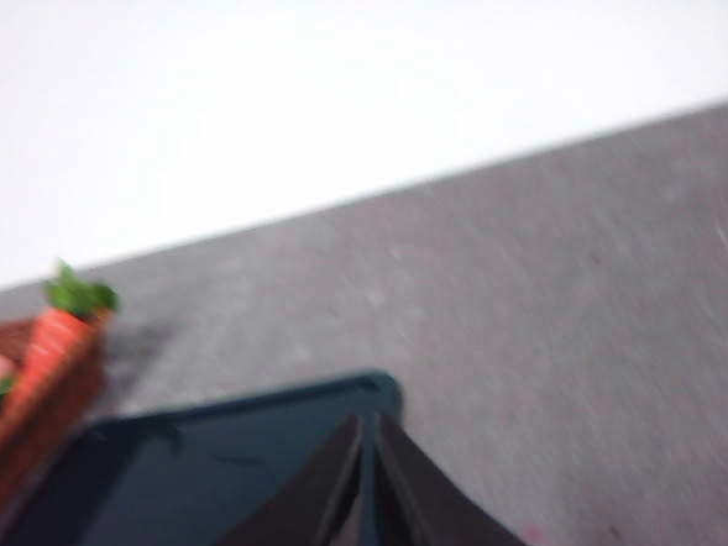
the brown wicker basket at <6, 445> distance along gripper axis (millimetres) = 219
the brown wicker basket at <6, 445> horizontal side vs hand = left
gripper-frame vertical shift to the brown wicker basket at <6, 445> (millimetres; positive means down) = 165
